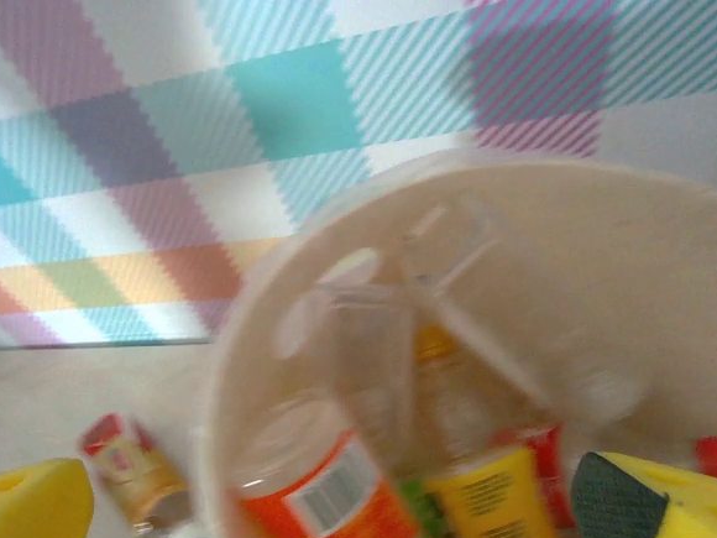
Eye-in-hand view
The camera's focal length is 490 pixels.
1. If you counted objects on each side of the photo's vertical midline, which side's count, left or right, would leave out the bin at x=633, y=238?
left
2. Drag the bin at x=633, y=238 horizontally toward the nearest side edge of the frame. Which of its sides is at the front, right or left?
right
